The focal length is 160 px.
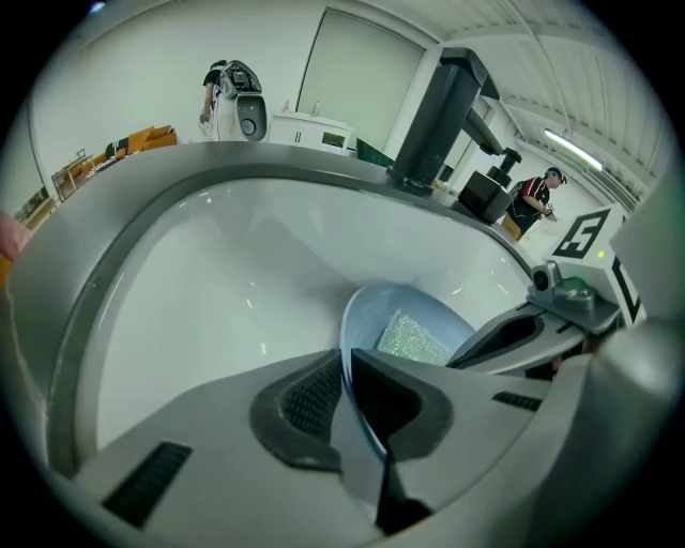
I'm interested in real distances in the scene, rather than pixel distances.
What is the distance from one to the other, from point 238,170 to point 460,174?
164.92 inches

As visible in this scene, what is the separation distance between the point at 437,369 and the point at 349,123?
297.5 centimetres

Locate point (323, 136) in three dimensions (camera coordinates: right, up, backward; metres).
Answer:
(-0.240, 1.664, -1.619)

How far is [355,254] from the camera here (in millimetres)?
177

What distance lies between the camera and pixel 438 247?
206mm

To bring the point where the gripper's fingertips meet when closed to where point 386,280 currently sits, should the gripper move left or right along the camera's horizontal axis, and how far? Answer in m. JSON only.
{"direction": "right", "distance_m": 0.050}

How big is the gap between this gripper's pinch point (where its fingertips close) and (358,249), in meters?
0.102

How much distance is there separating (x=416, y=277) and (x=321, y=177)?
0.603 feet

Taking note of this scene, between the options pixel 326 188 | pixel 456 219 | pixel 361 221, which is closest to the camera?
pixel 326 188

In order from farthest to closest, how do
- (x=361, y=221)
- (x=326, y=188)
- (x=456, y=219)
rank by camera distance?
(x=456, y=219), (x=361, y=221), (x=326, y=188)

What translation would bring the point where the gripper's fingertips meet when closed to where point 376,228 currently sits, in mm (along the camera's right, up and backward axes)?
(27, 100, -56)

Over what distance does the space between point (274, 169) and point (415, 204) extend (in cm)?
14.4

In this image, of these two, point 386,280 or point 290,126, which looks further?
point 290,126

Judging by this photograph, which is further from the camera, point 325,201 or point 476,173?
point 476,173

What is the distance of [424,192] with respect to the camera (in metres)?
0.171

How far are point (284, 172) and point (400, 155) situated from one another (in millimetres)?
137

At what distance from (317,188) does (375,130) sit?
2977mm

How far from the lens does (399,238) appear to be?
181mm

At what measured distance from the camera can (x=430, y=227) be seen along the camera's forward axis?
0.185 metres

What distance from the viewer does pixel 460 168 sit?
2681 mm

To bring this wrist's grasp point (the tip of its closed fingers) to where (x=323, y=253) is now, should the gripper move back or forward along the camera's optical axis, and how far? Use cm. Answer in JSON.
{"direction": "forward", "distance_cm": 5.4}

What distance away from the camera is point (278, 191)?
0.120 metres

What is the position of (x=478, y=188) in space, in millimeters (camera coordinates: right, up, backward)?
(236, 146, -213)

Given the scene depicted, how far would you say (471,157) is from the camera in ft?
7.839

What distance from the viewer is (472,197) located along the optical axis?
0.744ft

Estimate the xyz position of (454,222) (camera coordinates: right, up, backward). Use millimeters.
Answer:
(152, 69, -190)

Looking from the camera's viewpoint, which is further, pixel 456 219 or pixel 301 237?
pixel 456 219
